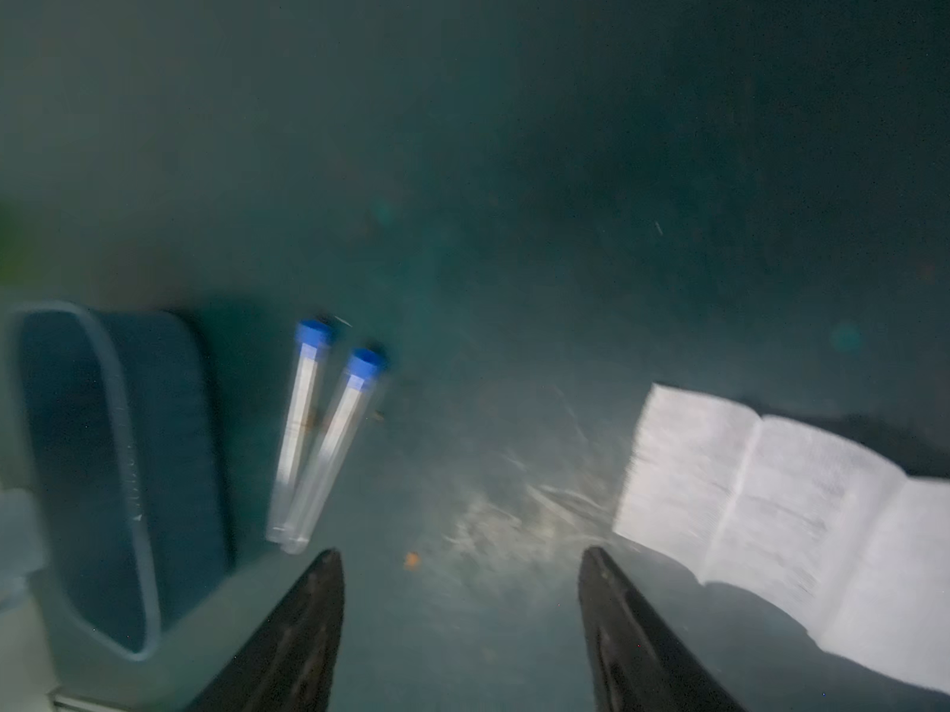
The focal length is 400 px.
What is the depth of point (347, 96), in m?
0.227
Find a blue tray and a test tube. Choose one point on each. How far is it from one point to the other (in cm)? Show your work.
Blue tray: pixel (130, 458), depth ≈ 25.5 cm
Test tube: pixel (364, 366), depth ≈ 23.8 cm
Gap in the image plane ≈ 16.4 cm
Depth gap = 25.5 - 23.8 = 1.7 cm
Straight-line distance = √(gap in the image plane² + depth gap²) = √(16.4² + 1.7²) = 16.5 cm
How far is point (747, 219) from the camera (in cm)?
15.3
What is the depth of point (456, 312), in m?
0.213
